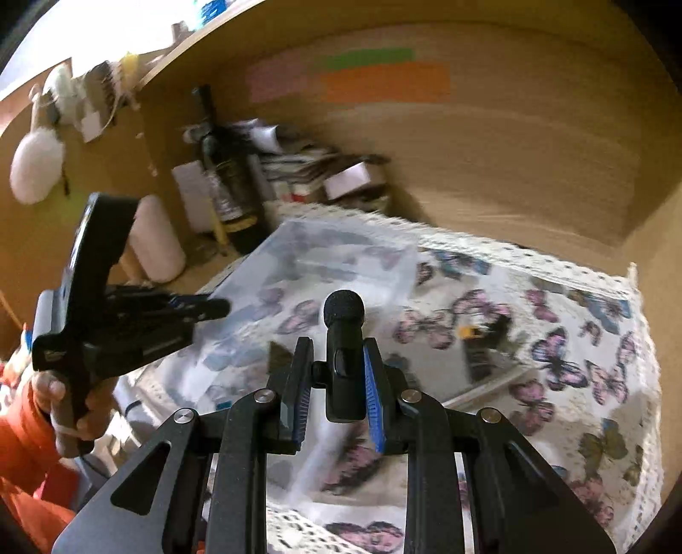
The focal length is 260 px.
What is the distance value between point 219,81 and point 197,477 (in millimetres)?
650

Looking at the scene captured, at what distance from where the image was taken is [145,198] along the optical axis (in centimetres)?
34.1

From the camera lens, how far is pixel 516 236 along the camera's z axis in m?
0.34

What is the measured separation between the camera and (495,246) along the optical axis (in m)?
0.30

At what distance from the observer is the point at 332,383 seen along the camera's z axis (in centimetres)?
10.7

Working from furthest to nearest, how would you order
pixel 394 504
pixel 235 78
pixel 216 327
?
1. pixel 235 78
2. pixel 216 327
3. pixel 394 504

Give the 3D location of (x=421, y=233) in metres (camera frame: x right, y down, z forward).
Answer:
(0.121, -0.068, 0.345)

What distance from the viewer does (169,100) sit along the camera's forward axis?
33.6 centimetres

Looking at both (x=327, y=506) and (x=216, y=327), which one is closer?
(x=327, y=506)

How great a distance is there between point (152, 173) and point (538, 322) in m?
0.63

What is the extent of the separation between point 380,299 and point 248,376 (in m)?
0.17

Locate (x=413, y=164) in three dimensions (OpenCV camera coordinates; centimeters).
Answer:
(12.5, -18.7, 37.4)

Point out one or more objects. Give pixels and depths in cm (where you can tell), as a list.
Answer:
- butterfly cloth (597, 341)
- small black microphone (342, 341): 12.1 cm

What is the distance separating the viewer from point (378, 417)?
73 mm

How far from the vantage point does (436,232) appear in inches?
13.27

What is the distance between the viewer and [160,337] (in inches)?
5.35

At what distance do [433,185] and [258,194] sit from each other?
0.924ft

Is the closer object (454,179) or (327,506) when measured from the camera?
(327,506)
